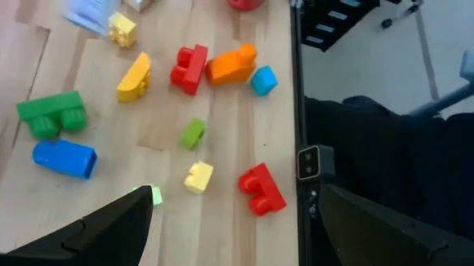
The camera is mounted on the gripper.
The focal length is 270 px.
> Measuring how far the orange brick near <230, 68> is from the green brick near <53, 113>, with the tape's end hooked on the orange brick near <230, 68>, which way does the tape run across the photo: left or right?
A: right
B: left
B
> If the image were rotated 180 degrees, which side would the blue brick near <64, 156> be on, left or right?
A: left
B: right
B
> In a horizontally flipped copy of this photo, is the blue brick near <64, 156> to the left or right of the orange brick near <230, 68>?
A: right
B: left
A
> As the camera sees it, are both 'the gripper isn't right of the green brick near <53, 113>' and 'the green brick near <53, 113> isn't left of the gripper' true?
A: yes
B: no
B
